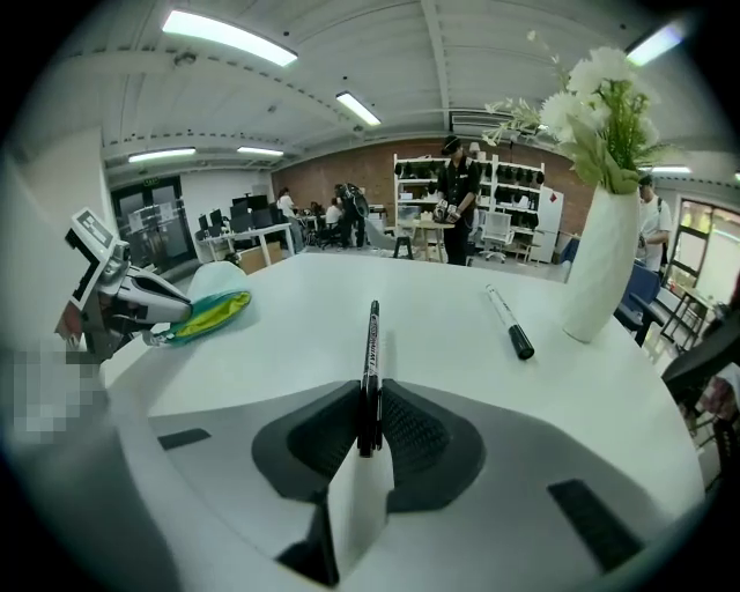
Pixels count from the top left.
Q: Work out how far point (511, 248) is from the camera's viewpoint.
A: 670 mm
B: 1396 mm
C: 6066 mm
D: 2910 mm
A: D
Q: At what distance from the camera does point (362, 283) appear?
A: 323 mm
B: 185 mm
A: A
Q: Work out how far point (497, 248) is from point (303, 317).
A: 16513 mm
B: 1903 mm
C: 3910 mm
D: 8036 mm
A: C
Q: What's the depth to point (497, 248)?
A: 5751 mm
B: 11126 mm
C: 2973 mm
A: C
